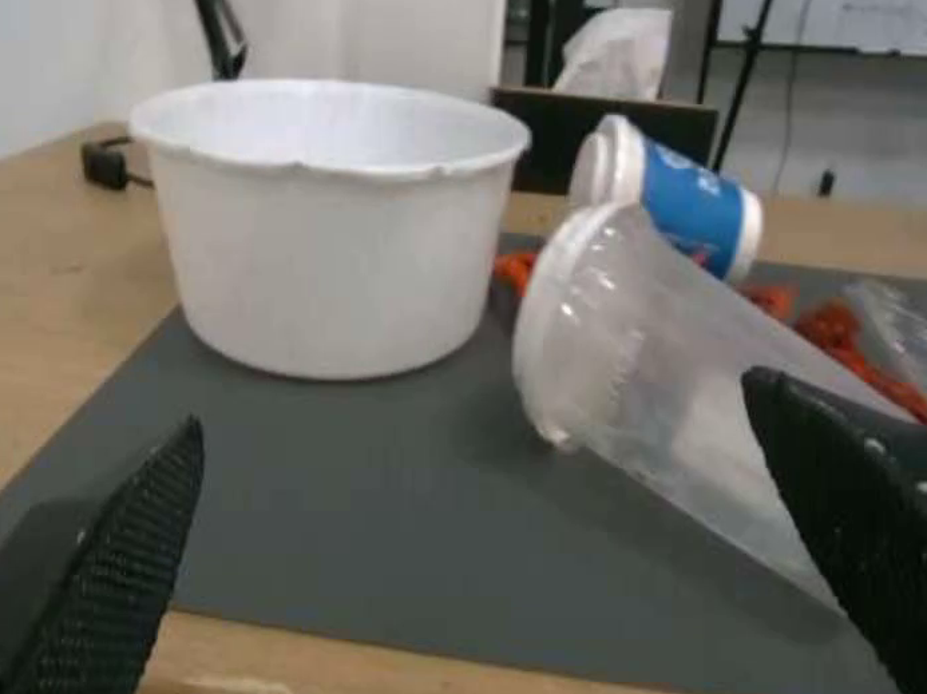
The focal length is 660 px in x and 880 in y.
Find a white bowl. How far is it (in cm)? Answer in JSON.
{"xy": [332, 211], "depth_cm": 29.5}
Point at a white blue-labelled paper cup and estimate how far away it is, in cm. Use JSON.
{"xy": [706, 214], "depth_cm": 44.8}
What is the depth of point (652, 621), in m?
0.224
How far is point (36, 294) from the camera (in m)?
0.417
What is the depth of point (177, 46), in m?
0.790
